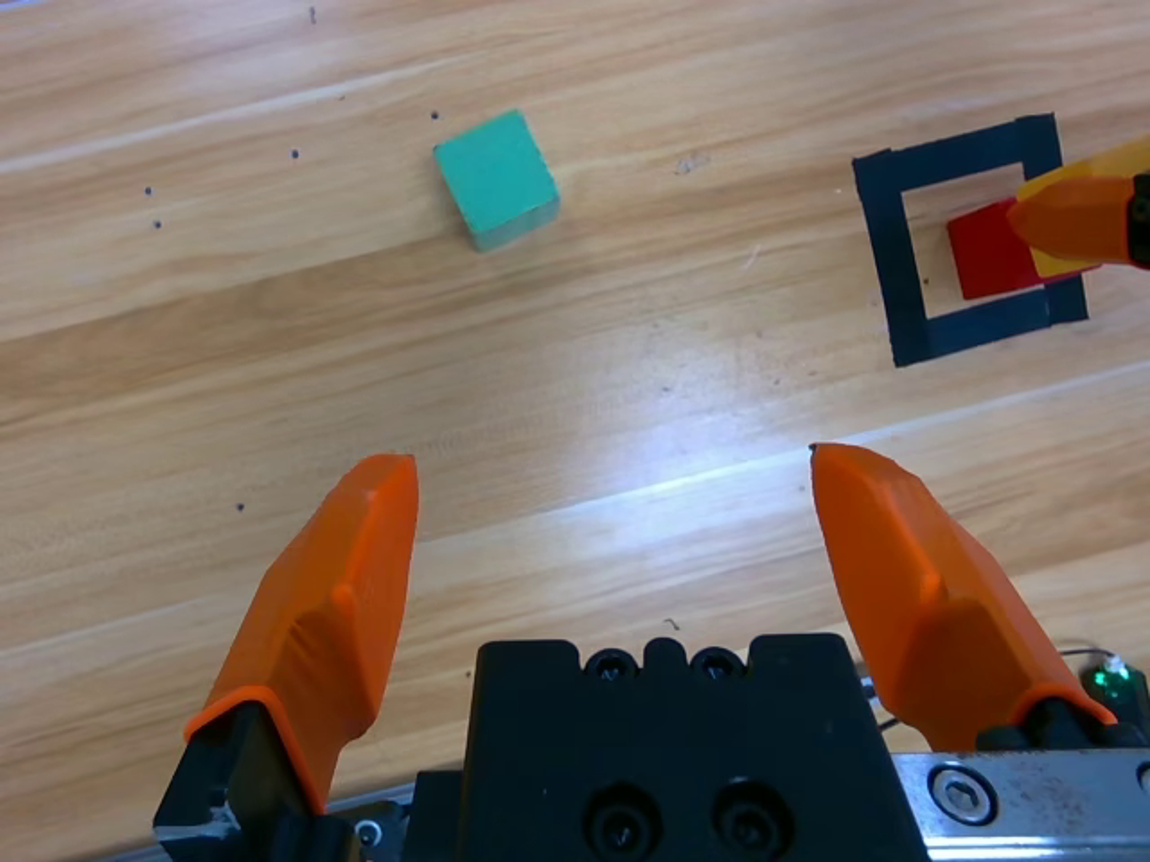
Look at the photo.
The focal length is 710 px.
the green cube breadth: 4 centimeters.
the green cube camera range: 29 centimeters.
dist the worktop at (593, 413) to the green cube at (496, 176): 12 centimeters.
